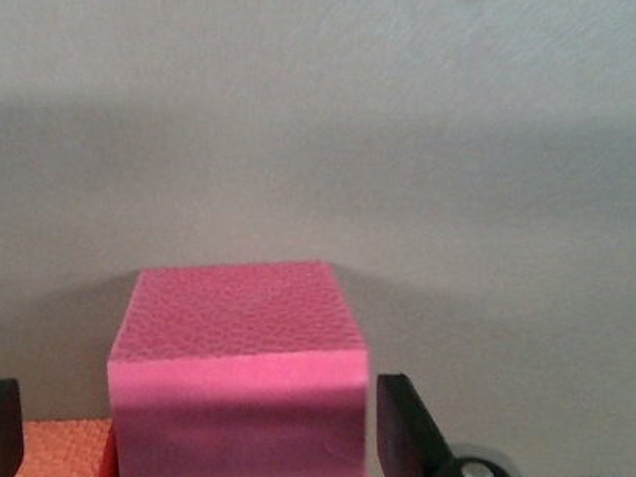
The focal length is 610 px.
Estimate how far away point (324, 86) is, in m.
0.185
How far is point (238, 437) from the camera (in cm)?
13.5
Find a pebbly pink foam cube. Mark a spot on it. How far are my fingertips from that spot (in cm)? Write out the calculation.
Where the fingertips would meet: pixel (201, 383), depth ~ 16.4 cm
Pebbly pink foam cube: pixel (239, 372), depth ~ 13.2 cm
Ahead = object depth - fingertip depth = 13.2 - 16.4 = -3.2 cm
Right of the fingertips ~ 1.1 cm
Down from the fingertips ~ -1.4 cm
Total distance = sqrt(ahead**2 + right**2 + down**2) = sqrt((-3.2)**2 + 1.1**2 + (-1.4)**2) = 3.7 cm
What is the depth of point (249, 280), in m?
0.178
